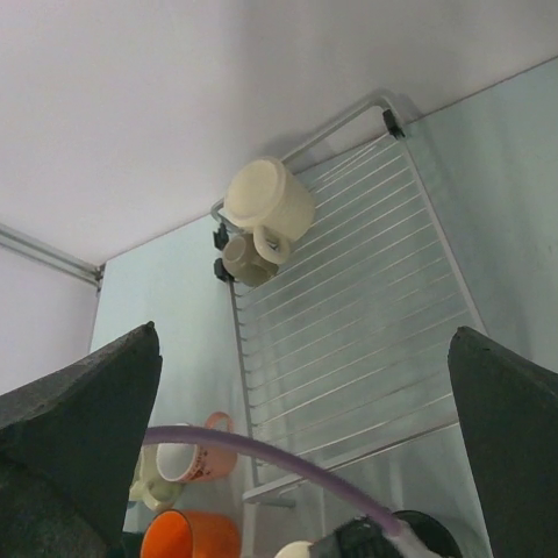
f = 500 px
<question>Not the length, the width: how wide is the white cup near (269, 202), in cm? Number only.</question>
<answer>12.0</answer>
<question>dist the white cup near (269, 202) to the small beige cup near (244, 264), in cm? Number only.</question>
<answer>9.2</answer>
